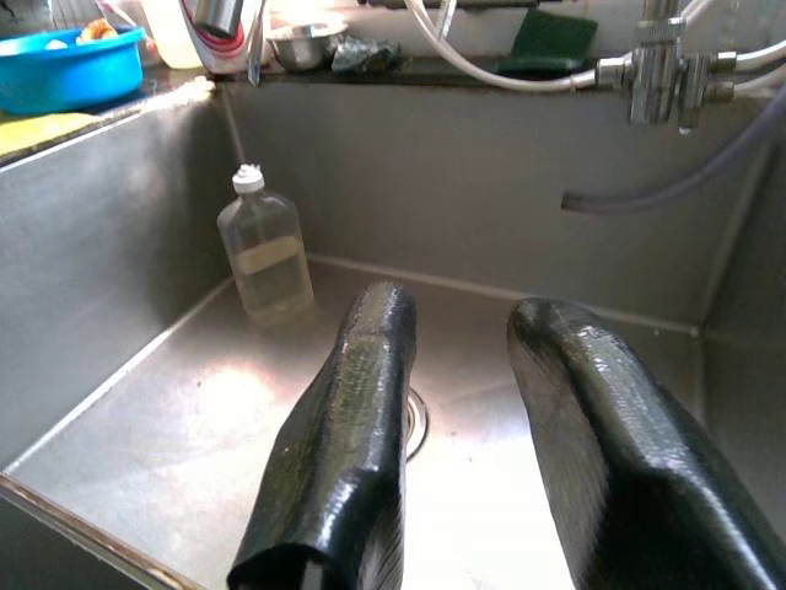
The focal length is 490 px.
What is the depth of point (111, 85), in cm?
47.1
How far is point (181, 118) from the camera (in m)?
0.514
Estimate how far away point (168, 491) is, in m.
0.407
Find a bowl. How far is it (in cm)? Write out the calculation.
Pixel: (303, 48)
Edge pixels: (274, 51), (338, 43)
Size in pixels = √((338 − 274)² + (51 − 43)²) = 64 px
True size ≈ 6.8 cm
Depth = focal length × true size ÷ size in pixels = 490 × 6.8 ÷ 64 = 52.1 cm
